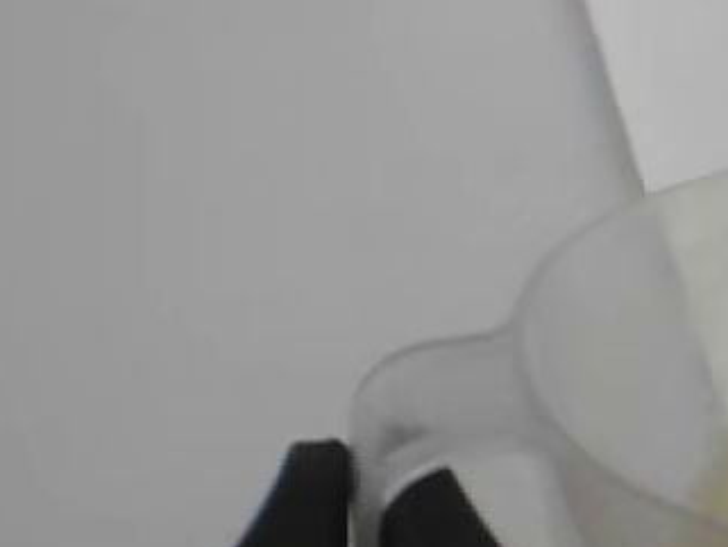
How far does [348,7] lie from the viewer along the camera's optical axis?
0.57m

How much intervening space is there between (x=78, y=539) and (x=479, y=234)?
0.708 ft

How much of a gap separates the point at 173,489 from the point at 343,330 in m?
0.10

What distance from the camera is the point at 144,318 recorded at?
48.3cm

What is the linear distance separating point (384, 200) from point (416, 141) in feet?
0.12

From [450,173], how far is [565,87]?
0.272 ft

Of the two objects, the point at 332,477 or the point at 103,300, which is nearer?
the point at 332,477

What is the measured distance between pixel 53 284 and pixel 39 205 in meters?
0.04

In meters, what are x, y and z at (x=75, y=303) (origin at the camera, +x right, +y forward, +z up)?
(-0.118, 0.480, -0.012)

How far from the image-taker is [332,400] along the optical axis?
0.48 metres

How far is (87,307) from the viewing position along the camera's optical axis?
1.577ft

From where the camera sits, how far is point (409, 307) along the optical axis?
0.51 metres

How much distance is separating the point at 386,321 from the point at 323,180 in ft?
0.24

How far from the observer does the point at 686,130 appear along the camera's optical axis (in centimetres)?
45.7

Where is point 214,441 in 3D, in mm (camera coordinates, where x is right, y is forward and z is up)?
(-59, 463, -66)

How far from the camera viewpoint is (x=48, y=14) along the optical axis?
535mm

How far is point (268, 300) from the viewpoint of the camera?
49.6 centimetres

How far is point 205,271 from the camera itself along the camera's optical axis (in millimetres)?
498

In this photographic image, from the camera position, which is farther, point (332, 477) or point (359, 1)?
point (359, 1)

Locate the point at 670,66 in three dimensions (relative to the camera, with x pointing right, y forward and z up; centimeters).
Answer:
(12.3, 47.2, 8.3)
